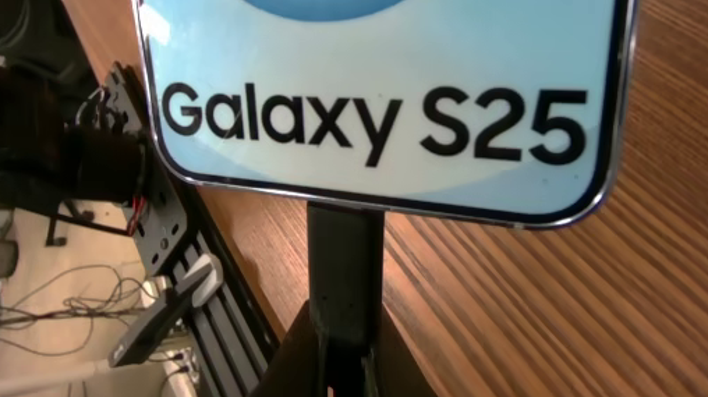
The alignment correction needed for the phone at pixel <388, 41> in the gripper frame is 0.01 m to the right and 0.06 m up.
